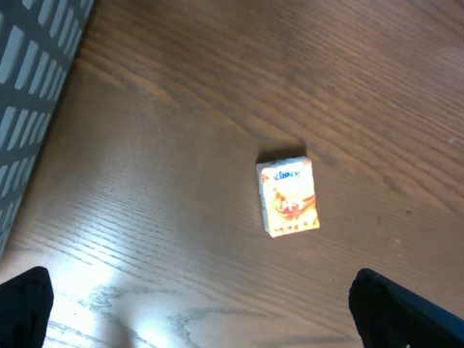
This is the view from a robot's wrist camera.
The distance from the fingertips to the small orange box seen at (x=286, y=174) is 9 in.
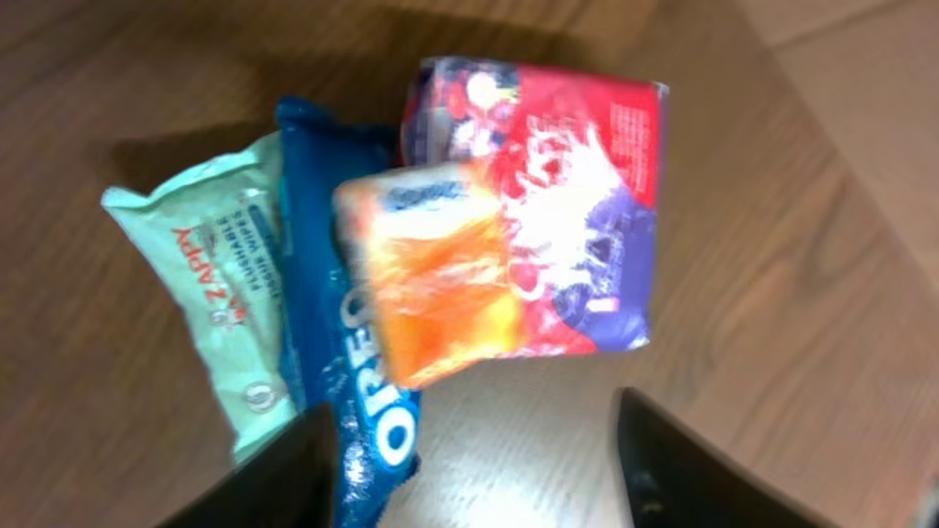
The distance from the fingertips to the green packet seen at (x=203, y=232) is 6 in.
